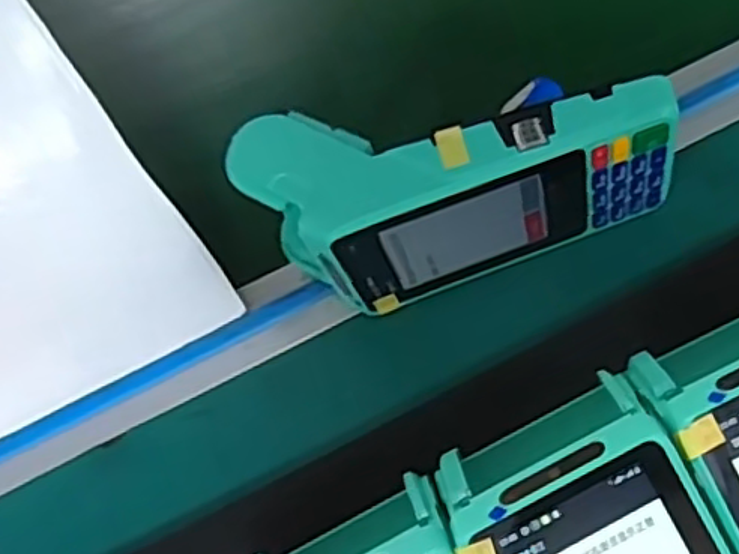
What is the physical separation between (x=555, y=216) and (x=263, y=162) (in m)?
0.116

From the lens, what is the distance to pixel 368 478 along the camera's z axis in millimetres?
358

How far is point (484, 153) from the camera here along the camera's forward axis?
12.51 inches

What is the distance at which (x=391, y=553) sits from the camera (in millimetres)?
269

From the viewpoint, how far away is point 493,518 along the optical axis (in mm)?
262

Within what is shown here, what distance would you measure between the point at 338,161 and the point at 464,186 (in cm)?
4.7

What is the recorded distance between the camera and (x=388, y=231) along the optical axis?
1.096ft

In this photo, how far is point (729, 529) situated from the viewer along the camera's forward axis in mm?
250

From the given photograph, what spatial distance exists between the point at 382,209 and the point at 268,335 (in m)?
0.107

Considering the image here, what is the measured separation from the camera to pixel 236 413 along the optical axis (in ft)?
1.290

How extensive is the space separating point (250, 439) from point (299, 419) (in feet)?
0.074

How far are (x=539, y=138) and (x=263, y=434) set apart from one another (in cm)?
17.7

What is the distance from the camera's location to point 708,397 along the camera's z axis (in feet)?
0.850

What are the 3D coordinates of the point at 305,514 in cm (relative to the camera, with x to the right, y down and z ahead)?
(-2.4, 9.4, 34.7)

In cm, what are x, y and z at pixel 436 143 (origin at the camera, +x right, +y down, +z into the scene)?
(2.6, -4.9, 32.5)

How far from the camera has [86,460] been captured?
1.288 ft

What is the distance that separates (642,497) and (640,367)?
0.186 feet

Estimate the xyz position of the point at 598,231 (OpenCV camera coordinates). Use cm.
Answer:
(10.1, -2.0, 36.8)
